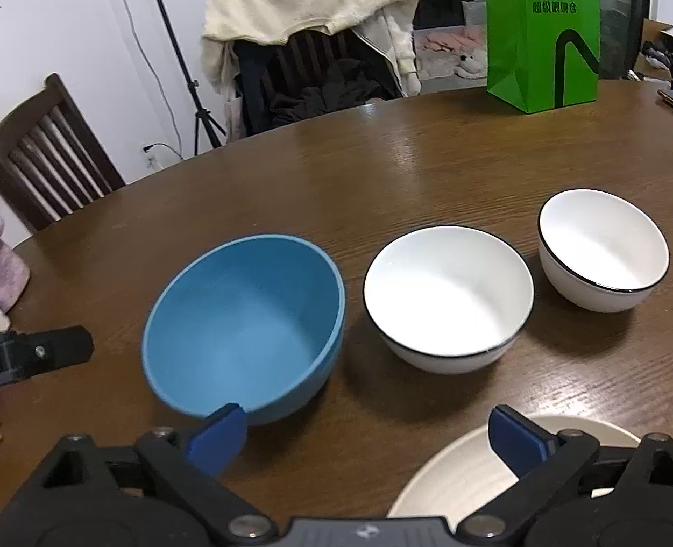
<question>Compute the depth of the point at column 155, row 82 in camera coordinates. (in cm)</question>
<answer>Depth: 150.2 centimetres.</answer>
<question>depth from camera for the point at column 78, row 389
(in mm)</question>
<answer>It's about 344 millimetres away.</answer>
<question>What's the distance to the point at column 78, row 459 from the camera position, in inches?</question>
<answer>I'd estimate 2.7 inches.</answer>
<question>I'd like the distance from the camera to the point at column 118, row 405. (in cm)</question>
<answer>Depth: 32.0 centimetres.</answer>
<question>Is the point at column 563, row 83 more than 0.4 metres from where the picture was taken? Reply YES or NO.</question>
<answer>YES</answer>
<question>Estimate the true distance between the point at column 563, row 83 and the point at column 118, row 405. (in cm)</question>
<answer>Straight line: 71.8 centimetres.</answer>
